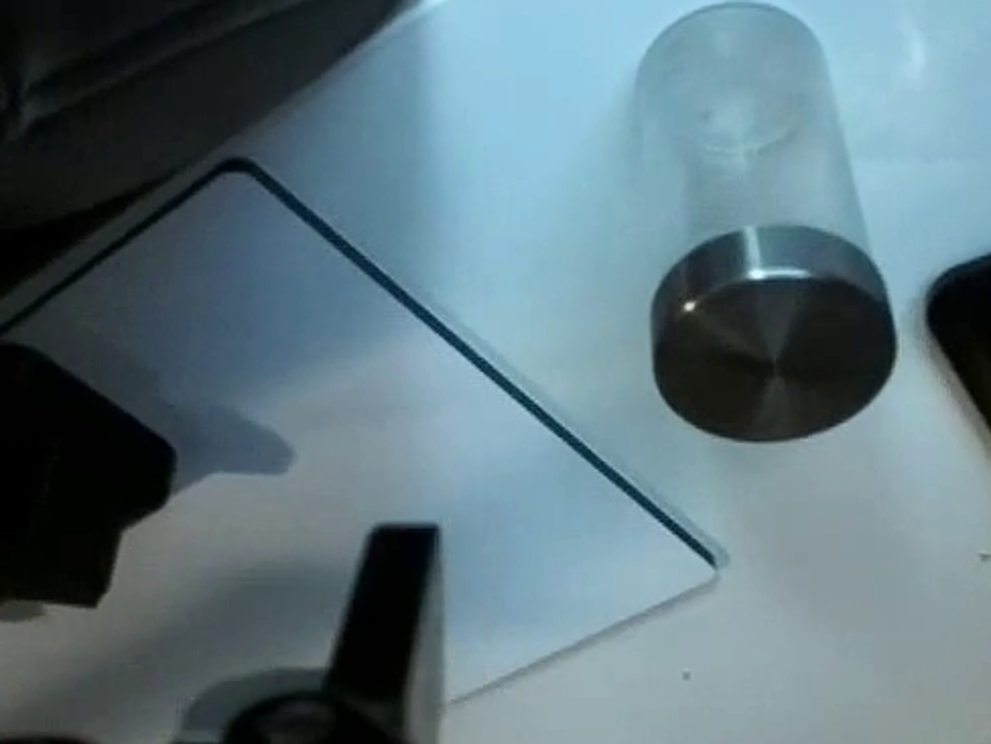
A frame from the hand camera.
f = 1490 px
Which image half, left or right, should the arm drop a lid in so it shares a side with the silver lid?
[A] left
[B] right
[B]
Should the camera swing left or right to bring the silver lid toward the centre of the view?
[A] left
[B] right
[B]
